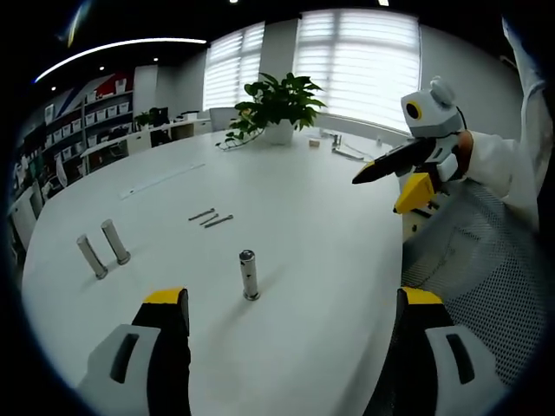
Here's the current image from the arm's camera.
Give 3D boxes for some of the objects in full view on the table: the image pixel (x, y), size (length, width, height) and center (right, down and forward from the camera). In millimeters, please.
silver metal cylinder: [246, 257]; [16, 9, 64]; [-27, 68, 163] mm

